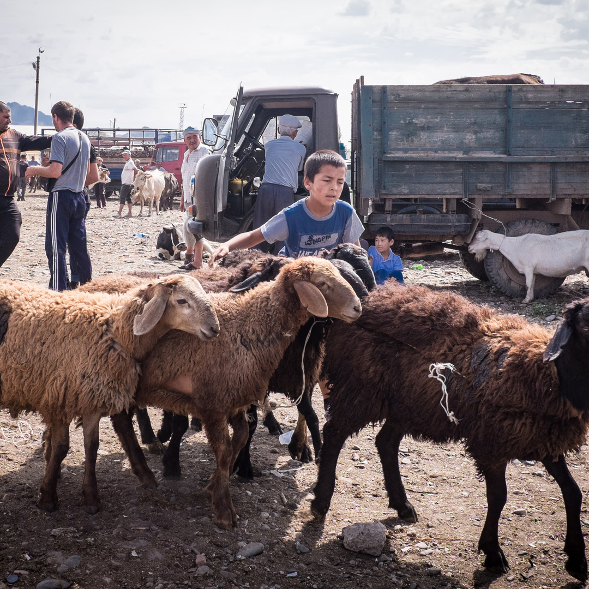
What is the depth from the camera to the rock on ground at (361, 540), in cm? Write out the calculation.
Edges: (342, 539), (385, 539)
Real size parallel to the image plane ≈ 22.9 cm
Size in pixels = 385 − 342 = 43 px
Focal length ≈ 610 px
Depth = focal length × real size ÷ size in pixels = 610 × 22.9 ÷ 43 = 324.9 cm
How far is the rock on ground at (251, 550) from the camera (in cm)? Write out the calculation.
Edges: (238, 554), (263, 544)
Real size parallel to the image plane ≈ 13.7 cm
Size in pixels = √((263 − 238)² + (554 − 544)²) = 27 px
Depth = focal length × real size ÷ size in pixels = 610 × 13.7 ÷ 27 = 309.5 cm
